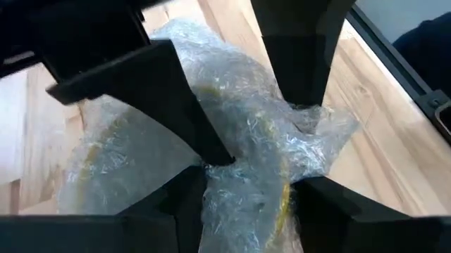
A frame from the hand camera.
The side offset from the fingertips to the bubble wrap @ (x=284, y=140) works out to 10 mm to the right.
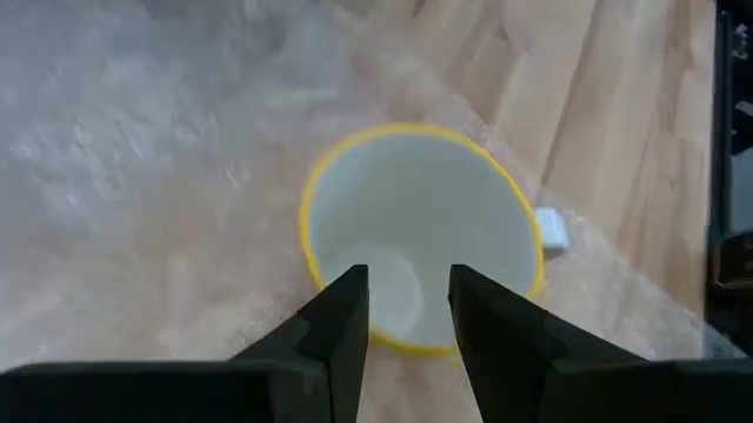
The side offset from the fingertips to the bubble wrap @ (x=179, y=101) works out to 138 mm to the left.
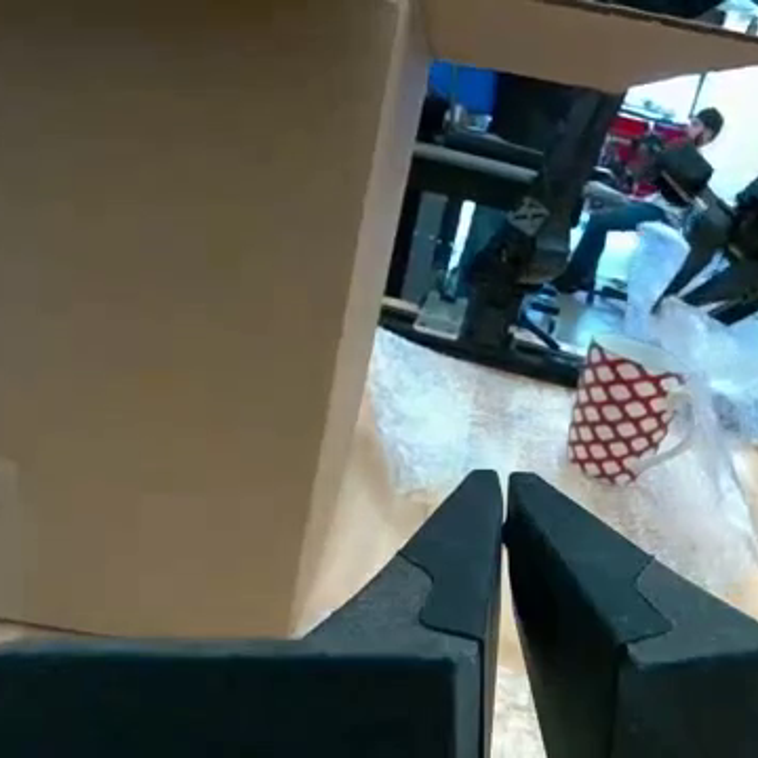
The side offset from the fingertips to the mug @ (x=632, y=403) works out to 122 mm to the right.
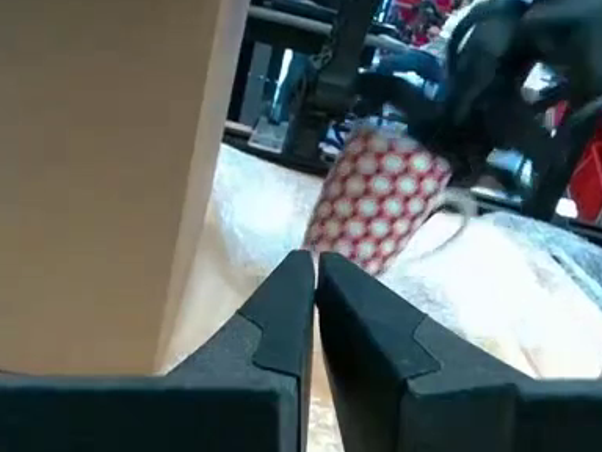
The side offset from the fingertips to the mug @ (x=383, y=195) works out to 69 mm to the right.
